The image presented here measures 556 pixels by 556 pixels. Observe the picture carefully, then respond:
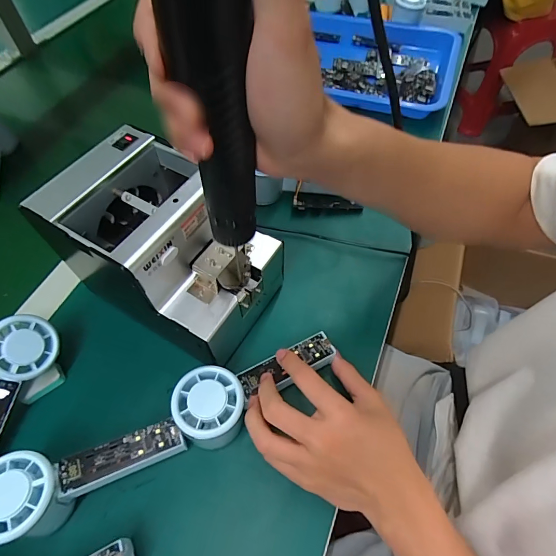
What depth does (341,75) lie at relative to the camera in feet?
2.049

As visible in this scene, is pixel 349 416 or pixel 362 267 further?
pixel 362 267

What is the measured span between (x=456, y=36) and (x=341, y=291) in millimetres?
568

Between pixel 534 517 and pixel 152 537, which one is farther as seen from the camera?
pixel 152 537

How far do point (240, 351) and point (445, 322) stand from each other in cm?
61.7

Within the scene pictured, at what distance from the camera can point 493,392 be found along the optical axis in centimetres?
36.6

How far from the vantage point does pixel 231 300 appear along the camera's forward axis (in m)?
0.324

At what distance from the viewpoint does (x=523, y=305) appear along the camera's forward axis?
3.464ft

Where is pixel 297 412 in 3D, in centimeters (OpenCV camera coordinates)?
(1.5, 10.3, 27.9)

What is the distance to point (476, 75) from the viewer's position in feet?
5.832

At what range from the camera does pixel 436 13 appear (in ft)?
2.256

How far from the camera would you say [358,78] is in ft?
2.039

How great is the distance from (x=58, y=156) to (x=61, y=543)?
569 mm

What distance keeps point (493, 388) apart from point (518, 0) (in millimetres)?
1626

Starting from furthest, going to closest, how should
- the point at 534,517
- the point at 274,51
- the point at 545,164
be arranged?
the point at 545,164, the point at 534,517, the point at 274,51

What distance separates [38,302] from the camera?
1.324 feet

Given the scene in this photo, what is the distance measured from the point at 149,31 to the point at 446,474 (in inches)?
19.04

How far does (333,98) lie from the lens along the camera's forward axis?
57.3cm

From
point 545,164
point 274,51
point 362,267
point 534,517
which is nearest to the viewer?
point 274,51

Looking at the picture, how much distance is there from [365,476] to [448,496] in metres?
0.180

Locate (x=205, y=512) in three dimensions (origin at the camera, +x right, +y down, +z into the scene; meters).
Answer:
(-0.062, 0.199, 0.308)

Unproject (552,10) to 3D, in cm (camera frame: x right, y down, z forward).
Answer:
(101.8, -99.1, 134.9)

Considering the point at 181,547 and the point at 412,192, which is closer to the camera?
the point at 412,192
